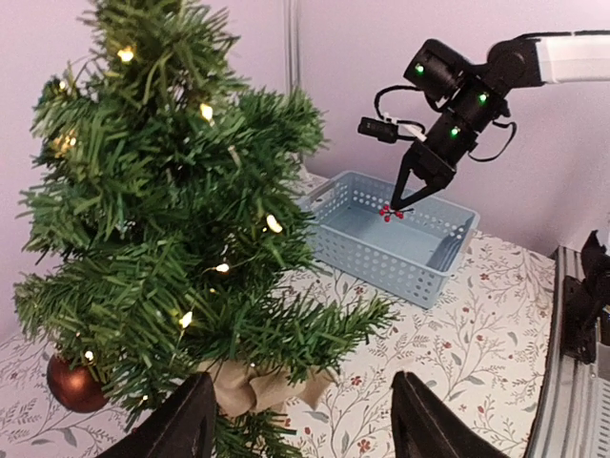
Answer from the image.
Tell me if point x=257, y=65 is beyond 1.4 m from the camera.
no
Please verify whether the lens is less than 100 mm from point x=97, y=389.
no
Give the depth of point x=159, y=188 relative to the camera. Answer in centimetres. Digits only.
13.8
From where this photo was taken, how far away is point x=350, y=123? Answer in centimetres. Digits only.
78.9
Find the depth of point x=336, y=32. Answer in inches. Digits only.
26.9
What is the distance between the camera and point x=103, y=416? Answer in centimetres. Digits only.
31.2
